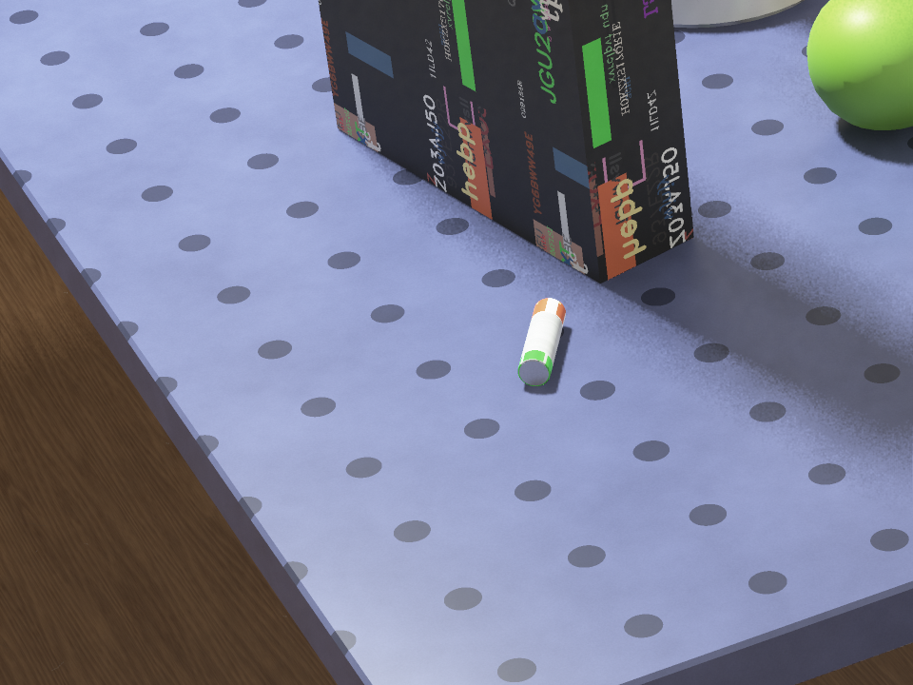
Checking: how far is the battery near x=541, y=342 from my camera right now, in cm? Reply in plain English.
Answer:
The camera sees the battery near x=541, y=342 at a depth of 168 cm.
Estimate the distance between the camera and the surface at x=345, y=119. [cm] Reply in plain English.
Answer:
The camera's distance to the surface at x=345, y=119 comes out to 188 cm.
I'm checking: the surface at x=664, y=35 further than 80 cm from the camera? (yes/no)
Answer:
Yes.
How far is the surface at x=550, y=627 located from the battery near x=541, y=342, in cm? Reply in plain English.
Answer:
The surface at x=550, y=627 and the battery near x=541, y=342 are 19 cm apart.
What's the z-distance of the surface at x=794, y=2 from the camera, in cm? Reply in plain English.
Answer:
In this image, the depth of the surface at x=794, y=2 is roughly 194 cm.
In terms of depth, which comes first from the camera: the surface at x=339, y=113 or the surface at x=231, y=590? Reply in plain English.
Answer:
For the surface at x=339, y=113 versus the surface at x=231, y=590, closer to the camera is the surface at x=339, y=113.
please estimate depth for the surface at x=567, y=191
[cm] Reply in plain English.
Answer:
Looking through the camera, the surface at x=567, y=191 is about 173 cm away.
